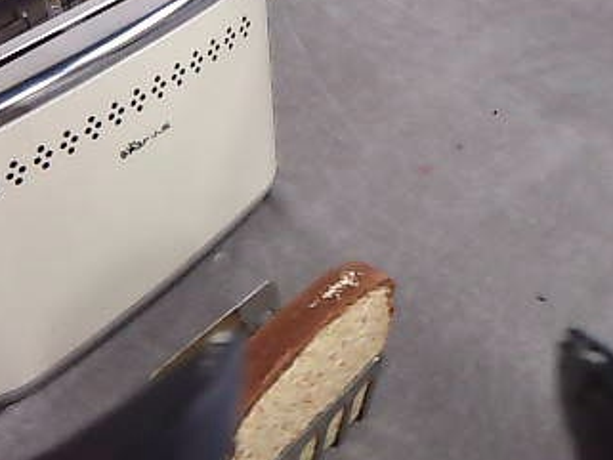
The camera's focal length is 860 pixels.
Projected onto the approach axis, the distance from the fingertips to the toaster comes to 23.3 centimetres.
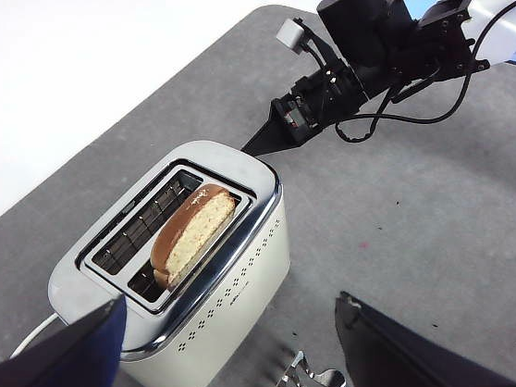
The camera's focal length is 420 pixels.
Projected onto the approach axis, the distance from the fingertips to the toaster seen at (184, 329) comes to 20.5 centimetres.
